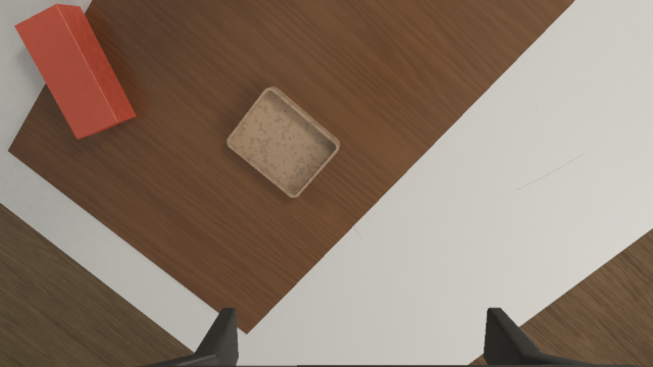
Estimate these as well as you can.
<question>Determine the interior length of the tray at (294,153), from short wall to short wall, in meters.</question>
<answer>0.069 metres</answer>
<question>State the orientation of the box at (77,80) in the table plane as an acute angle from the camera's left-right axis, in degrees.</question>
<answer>68°</answer>
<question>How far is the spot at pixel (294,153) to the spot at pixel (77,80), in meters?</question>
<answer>0.174 metres</answer>
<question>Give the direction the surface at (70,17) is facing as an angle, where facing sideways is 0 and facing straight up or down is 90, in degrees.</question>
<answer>0°</answer>
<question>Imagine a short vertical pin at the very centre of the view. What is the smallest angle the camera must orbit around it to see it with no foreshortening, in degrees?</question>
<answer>70°</answer>
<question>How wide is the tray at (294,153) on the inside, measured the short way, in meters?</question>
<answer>0.056 metres</answer>
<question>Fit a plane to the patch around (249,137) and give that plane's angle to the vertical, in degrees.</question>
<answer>90°</answer>
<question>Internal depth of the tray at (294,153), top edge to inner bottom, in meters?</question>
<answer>0.008 metres</answer>
